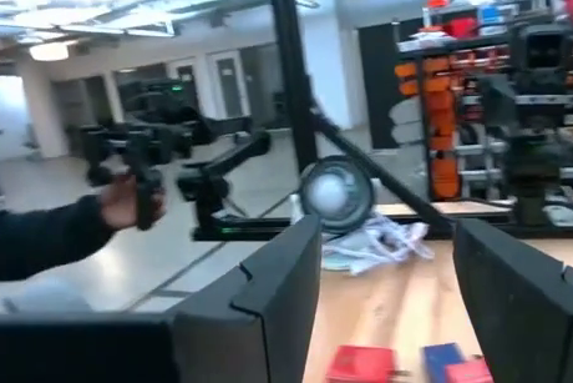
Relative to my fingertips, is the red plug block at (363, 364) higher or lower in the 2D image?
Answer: lower
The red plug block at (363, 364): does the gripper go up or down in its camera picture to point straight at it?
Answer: down
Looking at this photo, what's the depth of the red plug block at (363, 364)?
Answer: ~37.1 centimeters
